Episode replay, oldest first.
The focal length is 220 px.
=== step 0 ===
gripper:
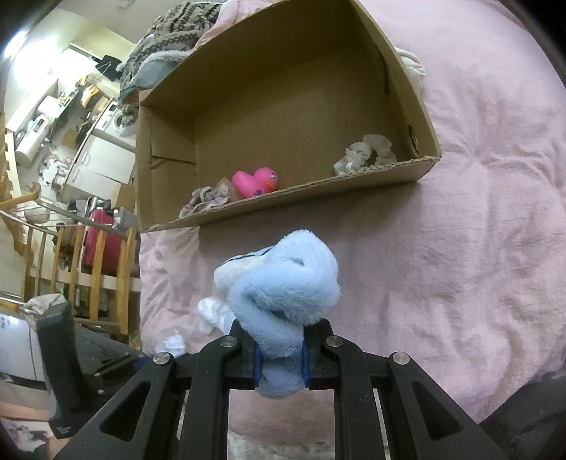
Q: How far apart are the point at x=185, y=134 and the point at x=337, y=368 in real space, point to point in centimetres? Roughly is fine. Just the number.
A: 34
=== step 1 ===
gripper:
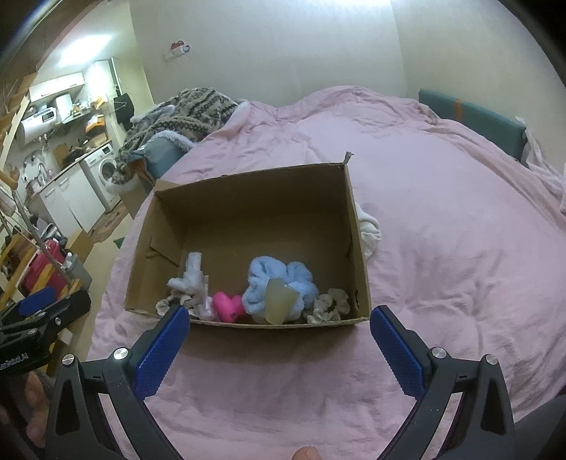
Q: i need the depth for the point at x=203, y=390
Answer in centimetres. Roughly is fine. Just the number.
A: 21
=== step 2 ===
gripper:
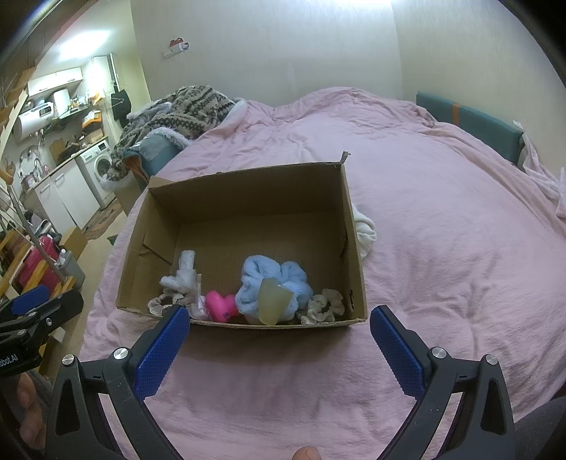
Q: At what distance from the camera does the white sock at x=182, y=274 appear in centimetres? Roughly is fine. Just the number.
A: 29
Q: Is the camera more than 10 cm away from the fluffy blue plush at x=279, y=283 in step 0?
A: nope
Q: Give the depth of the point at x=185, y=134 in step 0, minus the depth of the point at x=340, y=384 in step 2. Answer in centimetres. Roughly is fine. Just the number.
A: 9
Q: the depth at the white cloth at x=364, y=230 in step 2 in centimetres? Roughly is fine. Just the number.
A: 32
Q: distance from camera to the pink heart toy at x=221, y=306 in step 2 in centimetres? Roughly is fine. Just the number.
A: 26
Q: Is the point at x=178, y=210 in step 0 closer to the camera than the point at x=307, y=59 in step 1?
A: yep
